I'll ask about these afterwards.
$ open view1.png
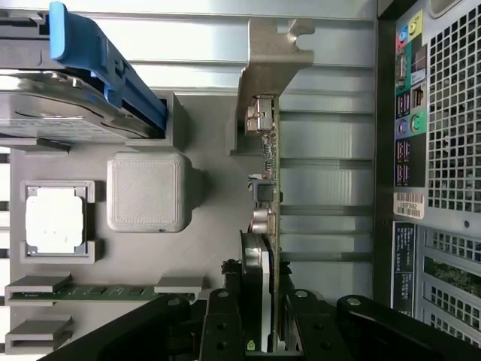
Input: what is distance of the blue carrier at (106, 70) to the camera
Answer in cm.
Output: 10.3
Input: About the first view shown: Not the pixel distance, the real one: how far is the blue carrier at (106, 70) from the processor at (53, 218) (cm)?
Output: 16.8
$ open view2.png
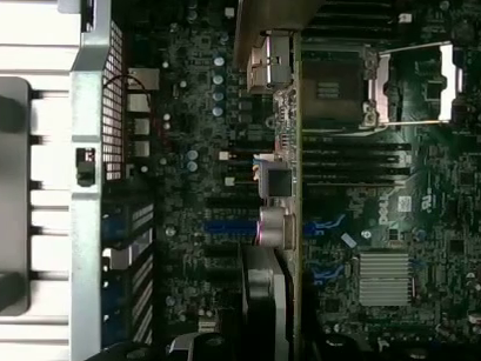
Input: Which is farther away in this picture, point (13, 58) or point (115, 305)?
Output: point (13, 58)
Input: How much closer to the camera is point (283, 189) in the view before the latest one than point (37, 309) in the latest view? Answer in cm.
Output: 15.8
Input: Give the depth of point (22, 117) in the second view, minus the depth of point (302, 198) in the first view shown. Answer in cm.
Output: 14.7
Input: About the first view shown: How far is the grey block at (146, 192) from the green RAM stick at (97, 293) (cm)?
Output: 16.2
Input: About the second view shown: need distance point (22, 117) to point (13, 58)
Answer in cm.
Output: 5.4
